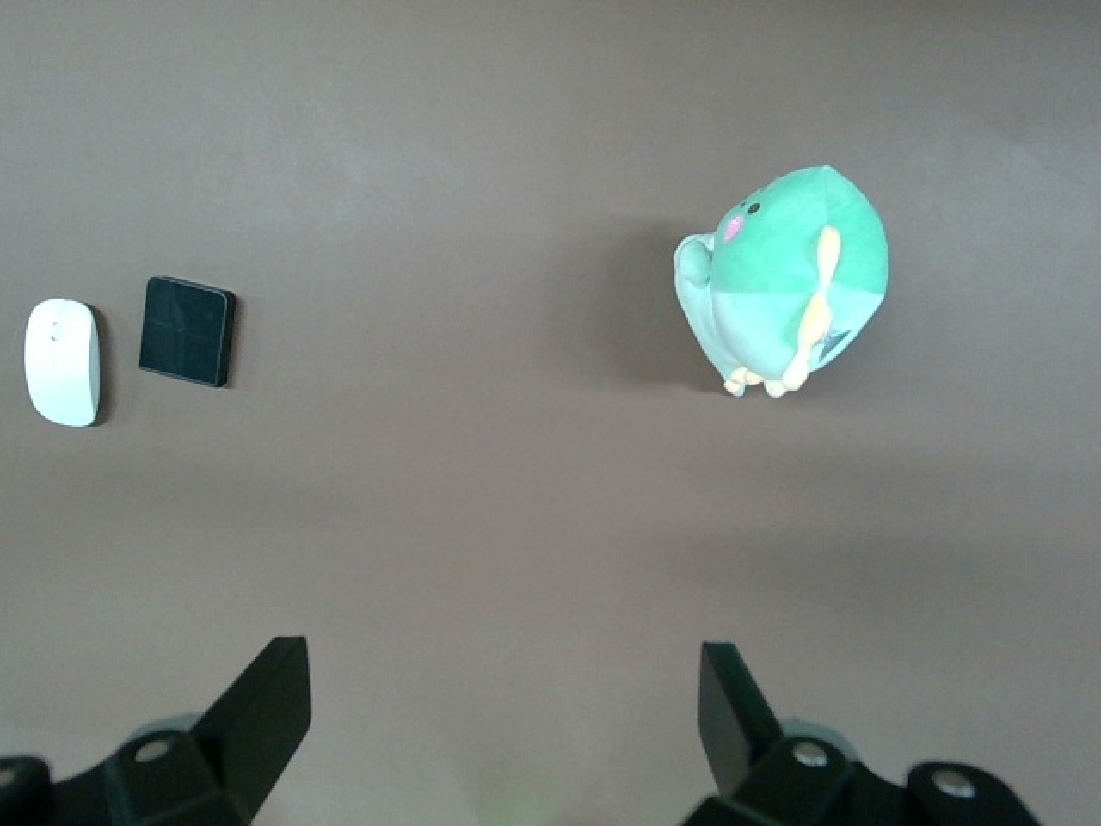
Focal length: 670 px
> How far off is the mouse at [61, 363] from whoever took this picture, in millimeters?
577 millimeters
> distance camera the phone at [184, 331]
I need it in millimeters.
573 millimeters
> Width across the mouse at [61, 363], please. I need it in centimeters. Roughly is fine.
6 centimeters
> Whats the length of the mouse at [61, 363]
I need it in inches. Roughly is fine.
4 inches
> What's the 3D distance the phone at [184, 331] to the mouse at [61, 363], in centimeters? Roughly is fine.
12 centimeters
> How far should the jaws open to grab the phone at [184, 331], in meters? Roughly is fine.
0.08 meters
